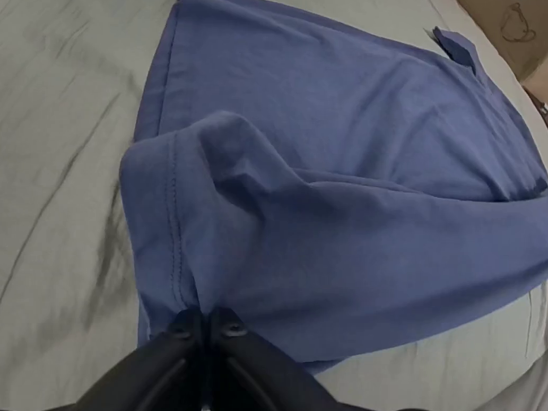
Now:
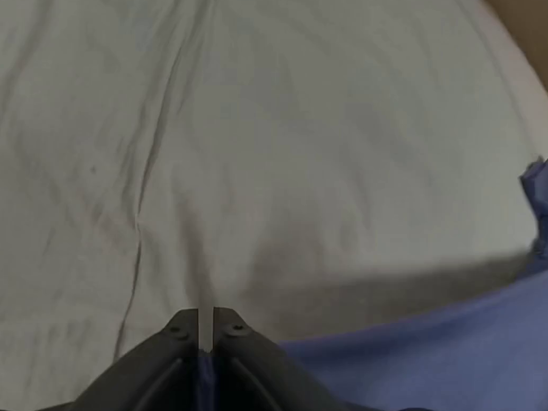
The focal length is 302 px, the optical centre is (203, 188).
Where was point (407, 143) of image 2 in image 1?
[345, 9]
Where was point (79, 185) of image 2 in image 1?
out of view
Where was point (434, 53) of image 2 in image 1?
out of view
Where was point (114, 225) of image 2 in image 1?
[170, 1]
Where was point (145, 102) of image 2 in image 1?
out of view
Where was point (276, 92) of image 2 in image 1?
out of view
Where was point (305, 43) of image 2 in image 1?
out of view
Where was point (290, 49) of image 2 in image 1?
out of view
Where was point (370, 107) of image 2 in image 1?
out of view
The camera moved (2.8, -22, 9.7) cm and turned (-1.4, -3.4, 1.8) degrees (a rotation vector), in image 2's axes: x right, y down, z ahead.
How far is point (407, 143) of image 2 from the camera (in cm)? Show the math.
Match in image 1: (345, 9)
Lens distortion: too large to triangulate
Depth by eye ≈ 22.2 cm
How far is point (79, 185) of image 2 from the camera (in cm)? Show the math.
Match in image 1: out of view, so can't triangulate
Depth by eye ≈ 18.0 cm
